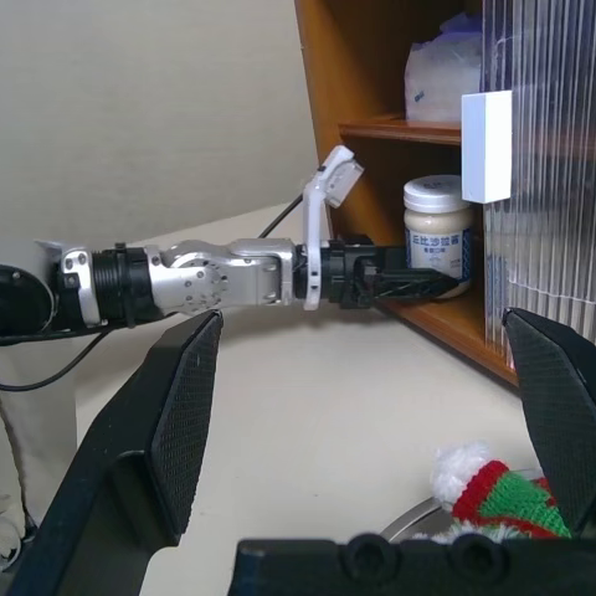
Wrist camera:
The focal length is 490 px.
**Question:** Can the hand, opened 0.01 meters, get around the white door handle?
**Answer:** nope

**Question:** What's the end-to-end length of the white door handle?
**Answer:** 0.057 meters

